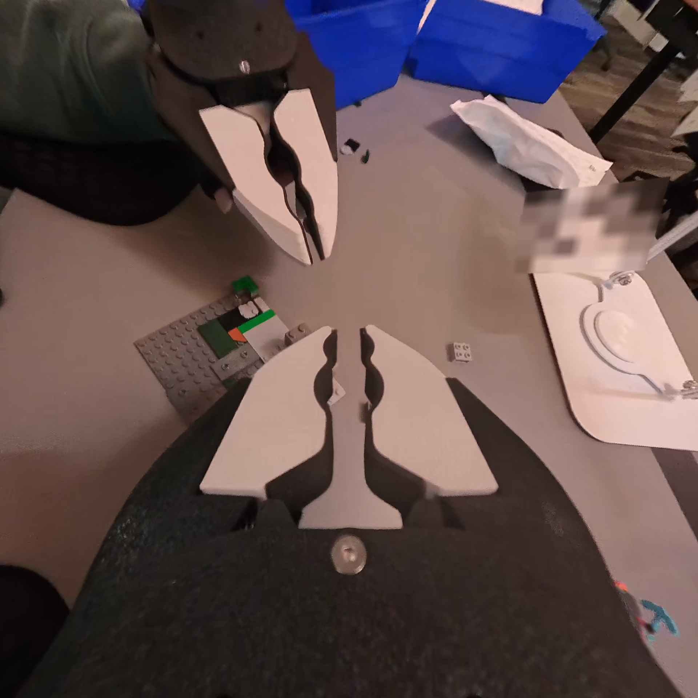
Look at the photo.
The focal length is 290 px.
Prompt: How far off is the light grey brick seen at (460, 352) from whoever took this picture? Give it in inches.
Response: 10.9 inches

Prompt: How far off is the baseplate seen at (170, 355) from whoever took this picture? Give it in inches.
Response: 8.7 inches

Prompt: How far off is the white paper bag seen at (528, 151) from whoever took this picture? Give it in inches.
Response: 15.0 inches

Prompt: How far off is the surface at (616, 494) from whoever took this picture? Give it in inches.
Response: 9.7 inches

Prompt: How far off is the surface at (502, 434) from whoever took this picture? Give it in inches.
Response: 3.0 inches

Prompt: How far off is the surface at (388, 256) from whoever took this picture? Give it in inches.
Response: 12.2 inches

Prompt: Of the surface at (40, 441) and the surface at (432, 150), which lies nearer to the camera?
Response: the surface at (40, 441)

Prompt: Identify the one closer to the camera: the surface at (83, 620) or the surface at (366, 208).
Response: the surface at (83, 620)

